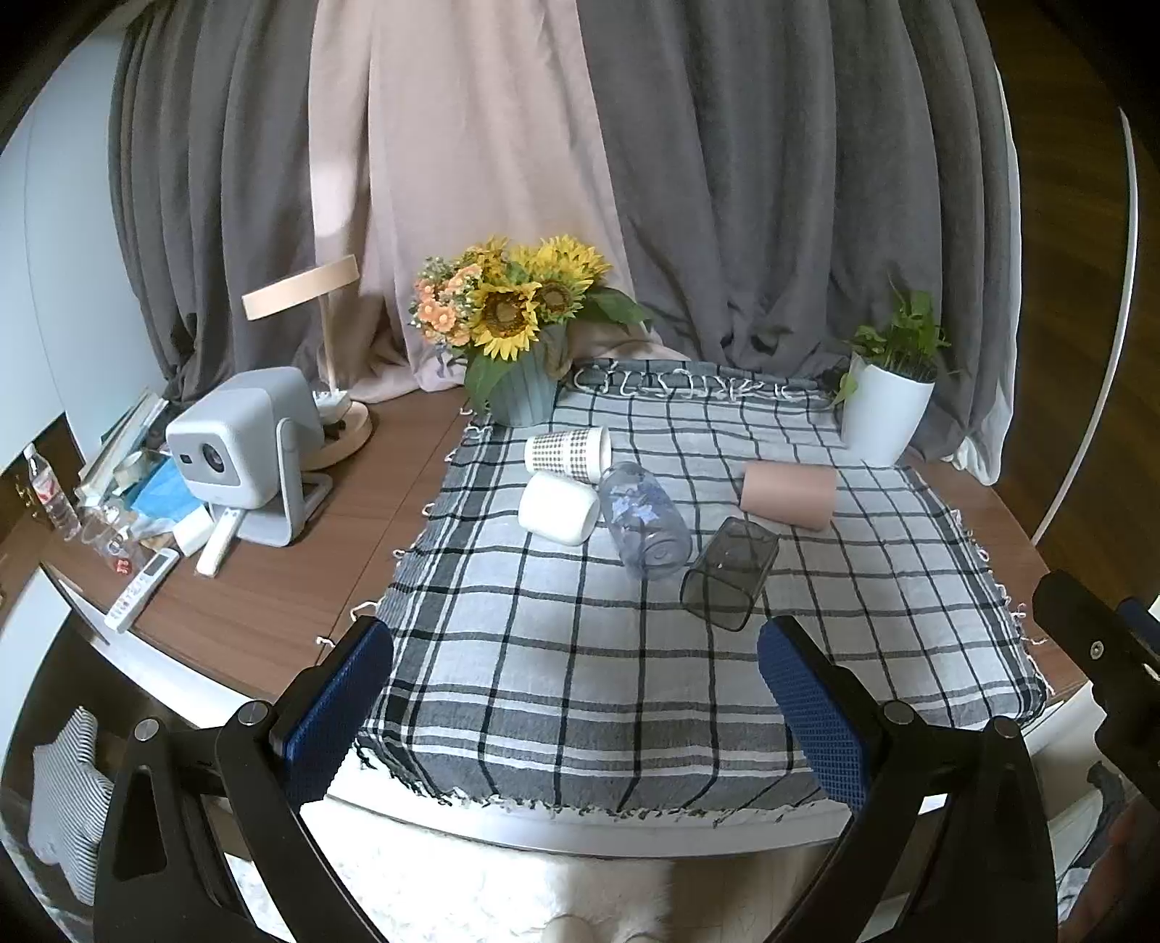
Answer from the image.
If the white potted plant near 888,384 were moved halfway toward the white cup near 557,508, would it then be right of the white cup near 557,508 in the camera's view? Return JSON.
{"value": "yes"}
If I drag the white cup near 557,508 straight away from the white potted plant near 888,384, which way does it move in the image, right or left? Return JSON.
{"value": "left"}
